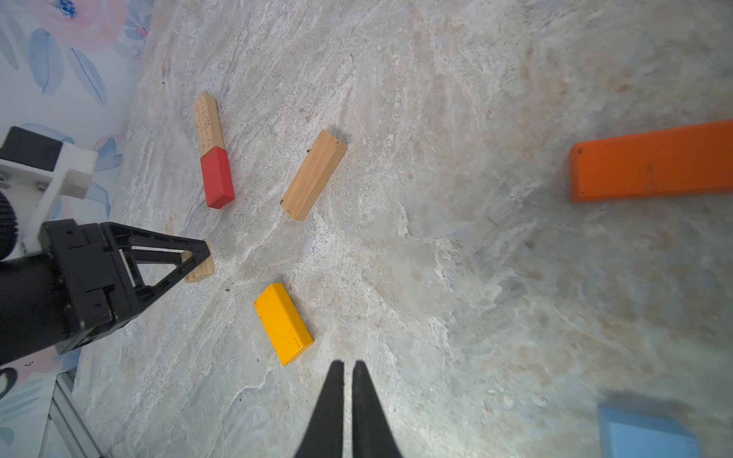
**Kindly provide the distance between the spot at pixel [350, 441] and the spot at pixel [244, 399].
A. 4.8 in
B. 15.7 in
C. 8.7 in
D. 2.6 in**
A

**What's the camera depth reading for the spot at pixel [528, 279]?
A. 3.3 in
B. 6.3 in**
B

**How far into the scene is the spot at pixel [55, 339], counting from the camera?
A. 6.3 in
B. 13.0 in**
A

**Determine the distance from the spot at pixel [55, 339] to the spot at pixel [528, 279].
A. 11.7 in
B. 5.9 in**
A

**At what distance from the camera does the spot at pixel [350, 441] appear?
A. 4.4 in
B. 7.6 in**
B

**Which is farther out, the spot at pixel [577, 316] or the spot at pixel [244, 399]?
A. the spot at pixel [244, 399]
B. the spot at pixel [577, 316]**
A

